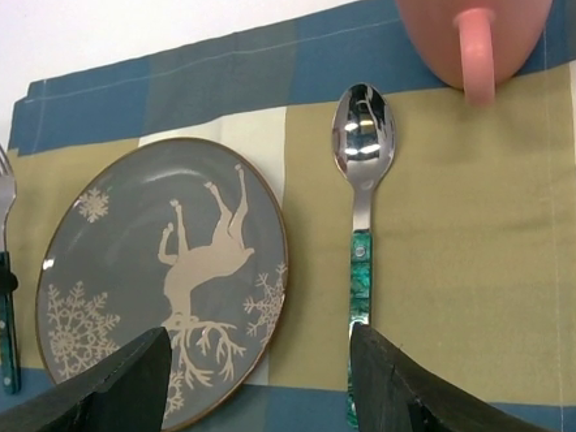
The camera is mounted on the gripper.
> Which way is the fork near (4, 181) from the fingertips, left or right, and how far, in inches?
left 10.0 in
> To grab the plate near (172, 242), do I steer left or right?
left
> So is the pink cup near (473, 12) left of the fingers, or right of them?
right
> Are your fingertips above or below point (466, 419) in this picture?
above
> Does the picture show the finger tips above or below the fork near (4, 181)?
below
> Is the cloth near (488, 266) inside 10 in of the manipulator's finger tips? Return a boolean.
true
